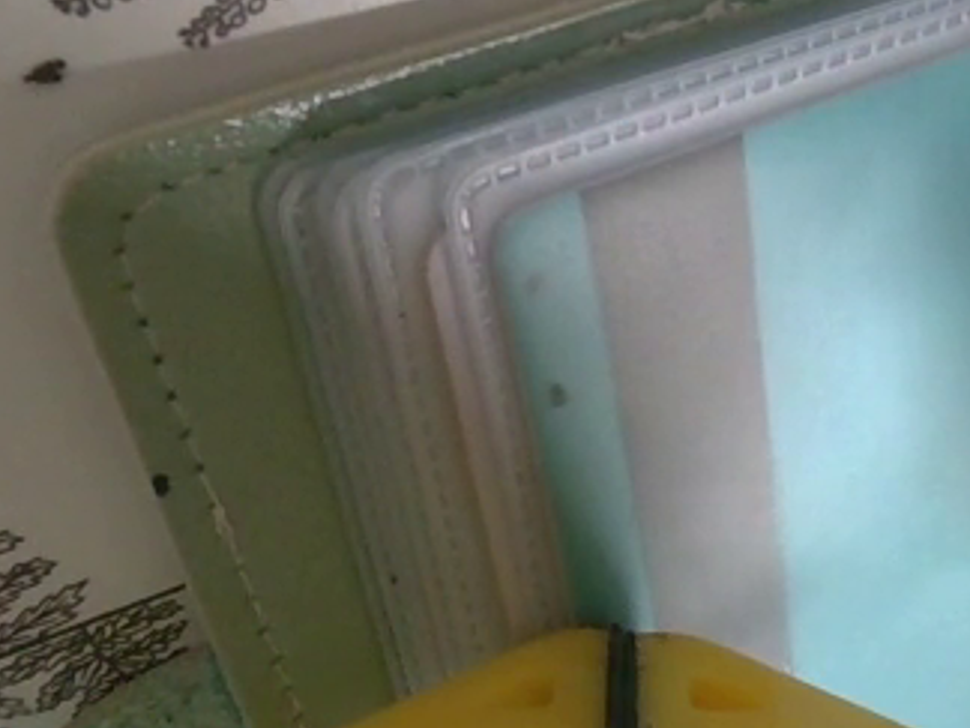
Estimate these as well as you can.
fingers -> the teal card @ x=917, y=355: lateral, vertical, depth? 25 mm to the right; 22 mm up; 16 mm forward
